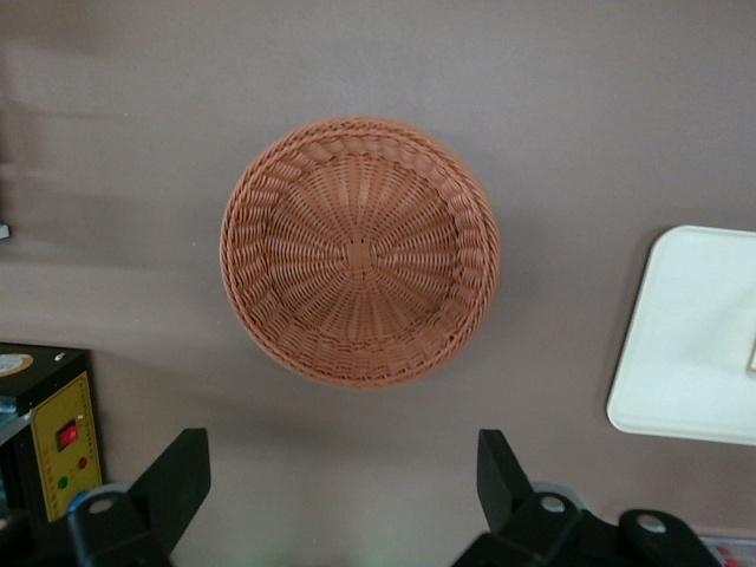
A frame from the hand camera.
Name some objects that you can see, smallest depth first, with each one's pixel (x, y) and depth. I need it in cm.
- black and yellow box: [50, 455]; 51.6 cm
- brown wicker basket: [357, 252]; 52.2 cm
- white plastic tray: [683, 370]; 56.2 cm

